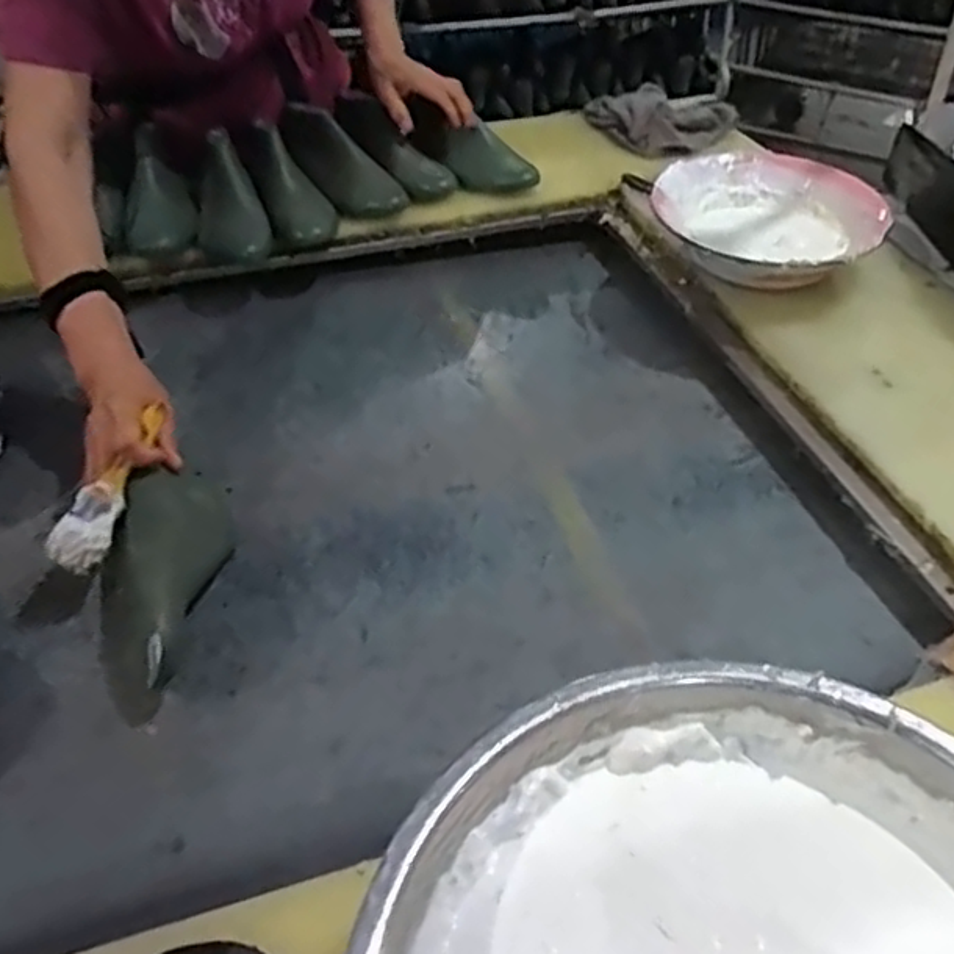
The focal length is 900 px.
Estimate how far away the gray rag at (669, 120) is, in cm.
130.6
